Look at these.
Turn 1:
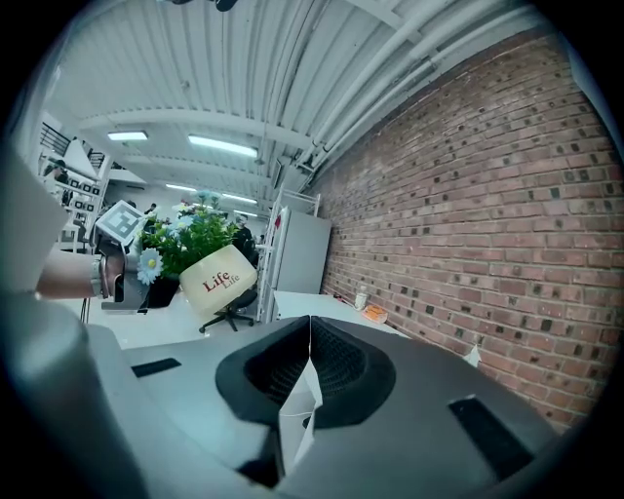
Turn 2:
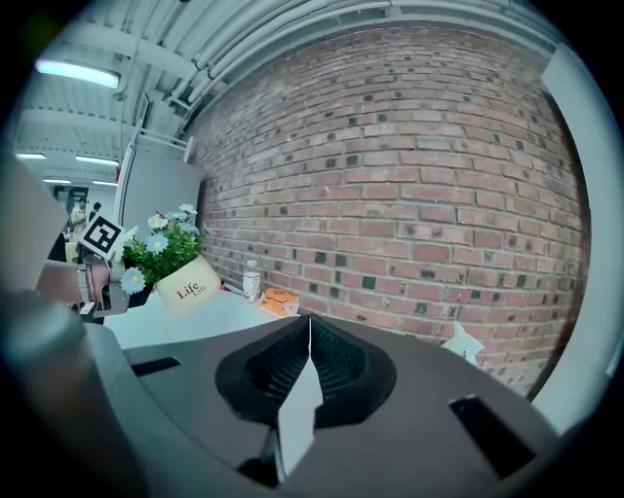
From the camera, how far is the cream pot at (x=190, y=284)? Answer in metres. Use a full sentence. Looking through the camera, the cream pot at (x=190, y=284) is about 0.22 m away.
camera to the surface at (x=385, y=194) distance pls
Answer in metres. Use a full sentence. From the viewpoint of this photo, the surface at (x=385, y=194) is 0.42 m away.
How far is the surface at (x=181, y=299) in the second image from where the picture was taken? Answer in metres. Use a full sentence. From where the picture was taken, the surface at (x=181, y=299) in the second image is about 0.20 m away.
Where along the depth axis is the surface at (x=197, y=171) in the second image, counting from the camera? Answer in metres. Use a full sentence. The surface at (x=197, y=171) in the second image is at a depth of 0.83 m.
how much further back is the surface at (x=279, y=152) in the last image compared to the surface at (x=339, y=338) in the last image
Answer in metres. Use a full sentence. With the surface at (x=339, y=338) in the last image set to zero depth, the surface at (x=279, y=152) in the last image sits at 0.53 m.
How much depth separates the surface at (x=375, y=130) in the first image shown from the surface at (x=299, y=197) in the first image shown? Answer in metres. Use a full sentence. Along the viewing axis, the surface at (x=299, y=197) in the first image shown lies beyond the surface at (x=375, y=130) in the first image shown by 0.91 m.
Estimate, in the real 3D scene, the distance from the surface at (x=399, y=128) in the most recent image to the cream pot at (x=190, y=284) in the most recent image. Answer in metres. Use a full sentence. From the surface at (x=399, y=128) in the most recent image to the cream pot at (x=190, y=284) in the most recent image it is 0.72 m.
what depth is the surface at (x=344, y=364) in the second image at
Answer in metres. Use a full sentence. The surface at (x=344, y=364) in the second image is at a depth of 0.07 m.
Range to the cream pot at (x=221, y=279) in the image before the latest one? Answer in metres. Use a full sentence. The cream pot at (x=221, y=279) in the image before the latest one is at a depth of 0.20 m.
